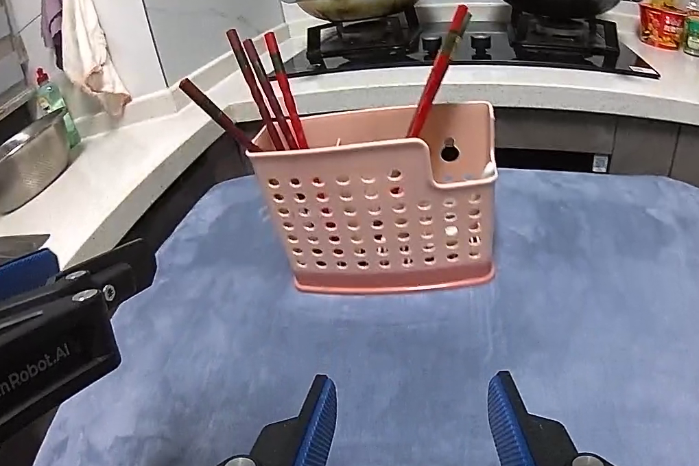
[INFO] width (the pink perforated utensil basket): 7 inches
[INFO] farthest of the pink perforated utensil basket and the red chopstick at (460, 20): the pink perforated utensil basket
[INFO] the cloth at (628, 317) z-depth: 13 inches
